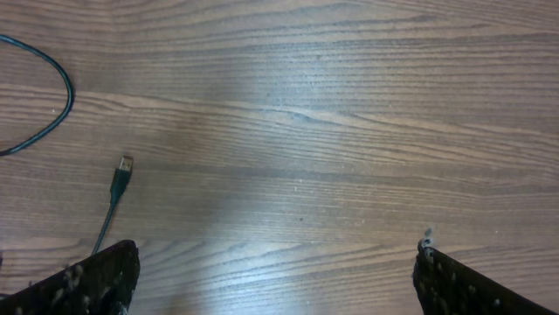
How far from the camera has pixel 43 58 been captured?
0.921 feet

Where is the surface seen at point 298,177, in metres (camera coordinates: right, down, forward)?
(0.021, 0.023, 0.337)

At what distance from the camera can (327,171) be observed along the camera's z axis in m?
0.34

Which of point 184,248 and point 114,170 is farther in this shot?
point 184,248

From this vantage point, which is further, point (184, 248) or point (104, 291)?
point (184, 248)

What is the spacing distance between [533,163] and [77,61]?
56.6 centimetres

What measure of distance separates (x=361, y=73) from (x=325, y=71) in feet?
0.14

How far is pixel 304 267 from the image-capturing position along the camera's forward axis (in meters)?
0.36

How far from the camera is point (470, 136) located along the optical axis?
1.179 ft

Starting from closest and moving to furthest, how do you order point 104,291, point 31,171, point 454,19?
point 104,291 → point 31,171 → point 454,19

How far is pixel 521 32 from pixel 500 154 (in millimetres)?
151

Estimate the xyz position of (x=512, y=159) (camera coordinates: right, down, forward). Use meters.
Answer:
(0.308, 0.002, 0.373)

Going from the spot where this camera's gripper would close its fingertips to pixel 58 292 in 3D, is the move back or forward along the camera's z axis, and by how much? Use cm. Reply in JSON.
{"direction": "back", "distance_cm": 3.3}

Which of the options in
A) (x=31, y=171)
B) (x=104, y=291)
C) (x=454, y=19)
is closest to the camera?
(x=104, y=291)

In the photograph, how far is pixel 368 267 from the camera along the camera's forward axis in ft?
1.22

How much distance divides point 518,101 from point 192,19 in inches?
16.11

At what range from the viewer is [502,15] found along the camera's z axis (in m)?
0.34

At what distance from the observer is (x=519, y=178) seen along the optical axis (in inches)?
14.94

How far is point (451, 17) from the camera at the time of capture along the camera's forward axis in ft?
1.09

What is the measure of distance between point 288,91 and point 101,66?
0.646ft

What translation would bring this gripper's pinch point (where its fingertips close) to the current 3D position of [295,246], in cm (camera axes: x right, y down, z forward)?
(2.0, 7.5, 25.6)

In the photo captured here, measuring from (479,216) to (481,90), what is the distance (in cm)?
16.7

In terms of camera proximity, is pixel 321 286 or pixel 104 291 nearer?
pixel 104 291

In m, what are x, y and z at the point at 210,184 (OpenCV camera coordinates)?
(-0.081, 0.030, 0.325)

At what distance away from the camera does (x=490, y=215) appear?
0.38 meters

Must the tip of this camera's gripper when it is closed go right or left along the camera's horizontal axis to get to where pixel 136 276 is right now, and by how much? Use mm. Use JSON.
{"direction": "left", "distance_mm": 48}

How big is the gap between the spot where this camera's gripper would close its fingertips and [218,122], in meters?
0.24
